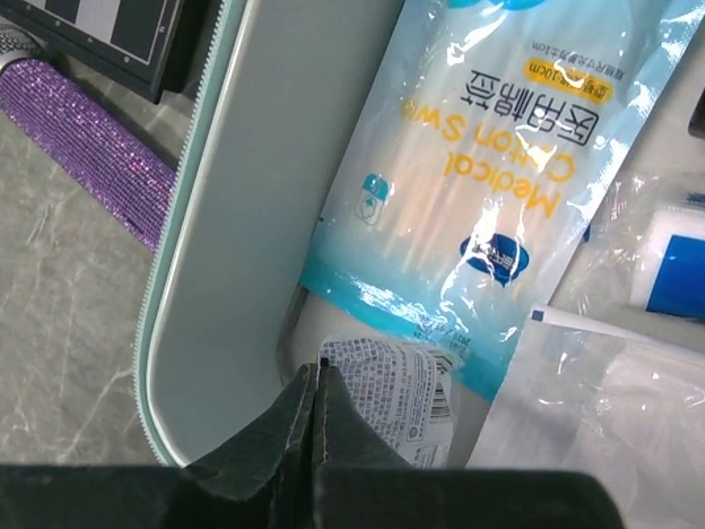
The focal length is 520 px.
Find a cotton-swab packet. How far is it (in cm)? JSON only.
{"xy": [513, 171], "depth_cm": 16.7}
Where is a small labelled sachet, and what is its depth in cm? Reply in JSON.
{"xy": [388, 395], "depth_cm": 15.3}
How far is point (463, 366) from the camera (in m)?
0.19
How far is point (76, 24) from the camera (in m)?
0.29
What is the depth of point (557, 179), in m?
0.16
